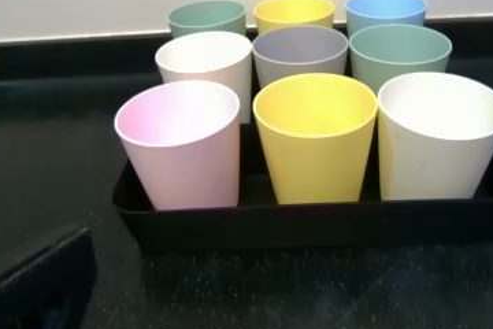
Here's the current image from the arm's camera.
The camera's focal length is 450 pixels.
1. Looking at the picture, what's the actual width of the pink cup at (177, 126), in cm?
Approximately 6.7 centimeters.
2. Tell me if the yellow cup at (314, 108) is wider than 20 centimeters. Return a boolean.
False
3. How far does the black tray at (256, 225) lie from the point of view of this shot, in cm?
Approximately 27.0 centimeters.
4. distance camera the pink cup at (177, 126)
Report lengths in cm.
Approximately 29.1 centimeters.
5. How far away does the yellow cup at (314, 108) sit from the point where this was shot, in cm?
Approximately 30.6 centimeters.
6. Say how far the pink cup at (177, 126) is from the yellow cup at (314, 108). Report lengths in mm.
Approximately 93 millimeters.
